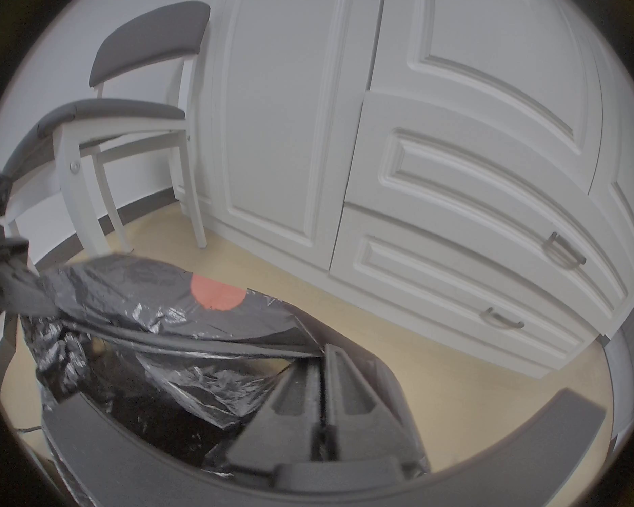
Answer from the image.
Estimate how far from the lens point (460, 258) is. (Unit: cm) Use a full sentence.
The range from the camera to point (460, 258) is 24.7 cm.
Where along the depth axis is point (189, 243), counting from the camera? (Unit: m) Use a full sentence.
The range from the camera to point (189, 243) is 0.564 m.
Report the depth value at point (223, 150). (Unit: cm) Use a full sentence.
The estimated depth of point (223, 150) from the camera is 38.9 cm.
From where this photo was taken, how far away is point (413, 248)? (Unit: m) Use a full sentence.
The z-distance from the camera to point (413, 248) is 0.285 m.
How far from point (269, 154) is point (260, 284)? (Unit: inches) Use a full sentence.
A string stretched from point (260, 284) to point (269, 154) would measure 12.8 in.
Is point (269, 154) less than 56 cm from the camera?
yes
